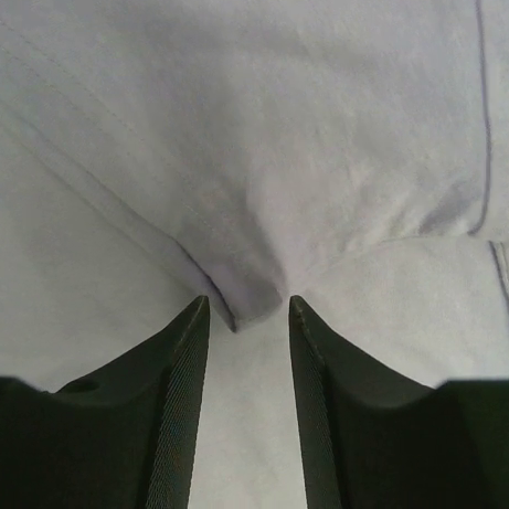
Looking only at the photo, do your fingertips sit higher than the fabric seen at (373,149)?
no

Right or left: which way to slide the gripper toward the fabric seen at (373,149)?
right

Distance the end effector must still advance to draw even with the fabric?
48 millimeters

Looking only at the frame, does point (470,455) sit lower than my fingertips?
yes

